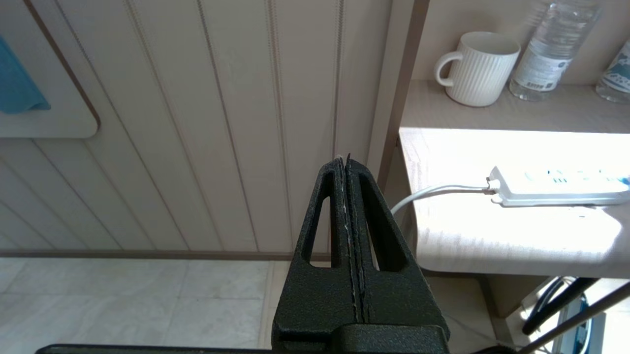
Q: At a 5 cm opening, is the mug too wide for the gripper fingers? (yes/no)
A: yes
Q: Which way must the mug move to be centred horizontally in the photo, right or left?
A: left
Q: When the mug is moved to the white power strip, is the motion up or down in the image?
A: down
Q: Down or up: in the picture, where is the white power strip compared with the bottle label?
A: down
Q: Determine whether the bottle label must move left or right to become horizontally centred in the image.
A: left
